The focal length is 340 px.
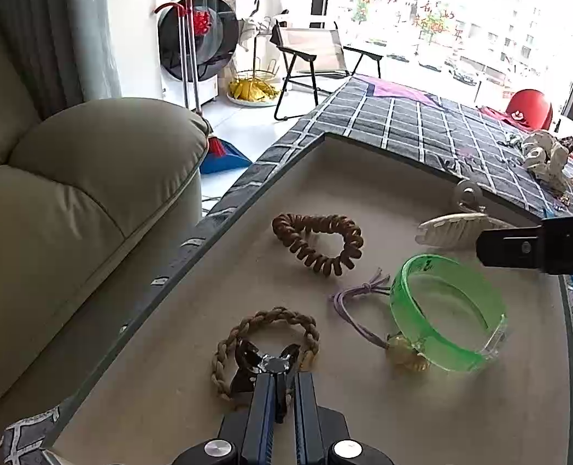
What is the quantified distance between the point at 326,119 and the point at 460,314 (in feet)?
0.949

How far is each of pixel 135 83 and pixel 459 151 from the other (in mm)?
941

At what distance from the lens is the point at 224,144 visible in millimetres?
1392

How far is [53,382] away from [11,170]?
1.435ft

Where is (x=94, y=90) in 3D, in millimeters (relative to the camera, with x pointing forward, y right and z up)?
(704, -475, 384)

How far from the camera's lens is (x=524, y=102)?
1491mm

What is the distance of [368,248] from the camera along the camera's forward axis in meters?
0.218

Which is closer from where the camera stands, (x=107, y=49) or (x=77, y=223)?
(x=77, y=223)

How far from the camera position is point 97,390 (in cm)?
11.0

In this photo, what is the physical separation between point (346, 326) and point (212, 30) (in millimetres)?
1820

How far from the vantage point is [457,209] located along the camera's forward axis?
24.1cm

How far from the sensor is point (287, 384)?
0.127 m

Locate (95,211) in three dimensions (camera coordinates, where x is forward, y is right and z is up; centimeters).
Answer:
(39.6, -24.9, 3.8)

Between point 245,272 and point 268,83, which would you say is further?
point 268,83

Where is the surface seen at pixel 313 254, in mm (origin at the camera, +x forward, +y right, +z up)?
(197, 15, -13)

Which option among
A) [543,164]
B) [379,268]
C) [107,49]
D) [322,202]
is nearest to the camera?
[379,268]

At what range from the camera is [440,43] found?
175.6cm

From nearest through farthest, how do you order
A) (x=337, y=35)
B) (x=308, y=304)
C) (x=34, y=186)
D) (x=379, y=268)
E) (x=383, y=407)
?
(x=383, y=407)
(x=308, y=304)
(x=379, y=268)
(x=34, y=186)
(x=337, y=35)

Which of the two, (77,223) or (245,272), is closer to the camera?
(245,272)

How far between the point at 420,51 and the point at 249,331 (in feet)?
7.457

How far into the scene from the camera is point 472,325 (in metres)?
0.177

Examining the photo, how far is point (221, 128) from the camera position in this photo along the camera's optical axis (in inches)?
66.30

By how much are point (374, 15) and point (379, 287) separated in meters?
2.234
